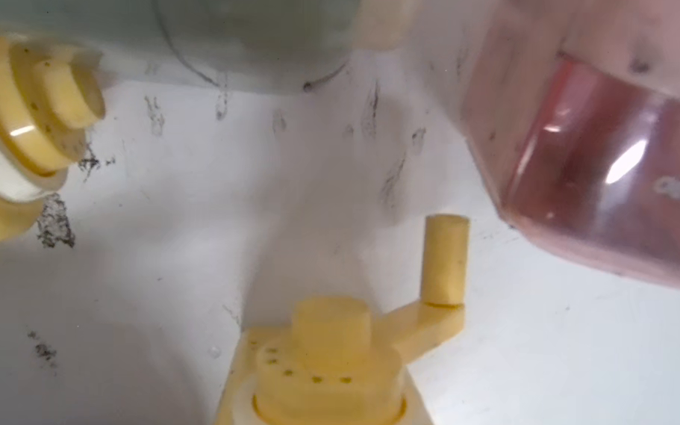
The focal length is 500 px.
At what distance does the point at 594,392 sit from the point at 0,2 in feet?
0.588

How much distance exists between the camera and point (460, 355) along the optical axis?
157mm

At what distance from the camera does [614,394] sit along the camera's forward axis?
163 mm

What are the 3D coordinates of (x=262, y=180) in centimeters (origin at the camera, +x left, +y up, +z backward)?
(2.2, 0.8, -14.6)

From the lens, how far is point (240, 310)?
150mm

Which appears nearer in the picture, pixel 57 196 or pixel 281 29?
pixel 281 29

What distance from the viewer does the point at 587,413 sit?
16.3cm

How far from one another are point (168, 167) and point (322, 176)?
0.141 ft

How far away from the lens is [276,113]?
0.475 feet

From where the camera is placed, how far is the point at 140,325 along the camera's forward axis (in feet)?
0.486

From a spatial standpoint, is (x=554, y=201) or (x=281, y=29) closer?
(x=281, y=29)

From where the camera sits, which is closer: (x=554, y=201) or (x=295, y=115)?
(x=554, y=201)

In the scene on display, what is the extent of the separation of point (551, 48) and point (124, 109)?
107 millimetres

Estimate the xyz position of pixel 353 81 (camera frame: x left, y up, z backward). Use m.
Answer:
(-0.004, 0.033, -0.145)

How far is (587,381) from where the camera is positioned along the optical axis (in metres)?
0.161

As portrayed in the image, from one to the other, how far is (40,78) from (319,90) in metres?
0.067

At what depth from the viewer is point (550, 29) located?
97mm
